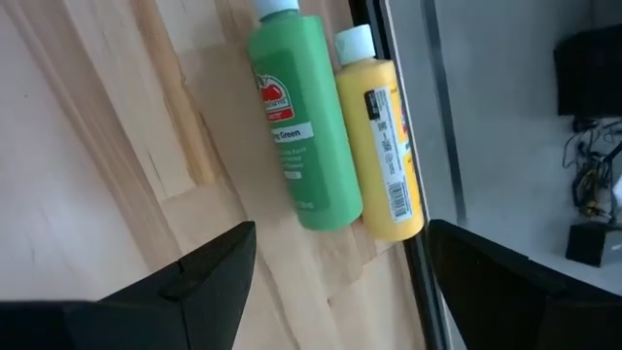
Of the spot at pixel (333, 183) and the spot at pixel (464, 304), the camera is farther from the spot at pixel (333, 183).
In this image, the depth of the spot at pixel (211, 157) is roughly 22cm.
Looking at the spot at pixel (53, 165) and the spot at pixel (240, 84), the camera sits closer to the spot at pixel (53, 165).
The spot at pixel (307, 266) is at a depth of 27cm.
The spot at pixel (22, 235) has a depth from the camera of 17cm.
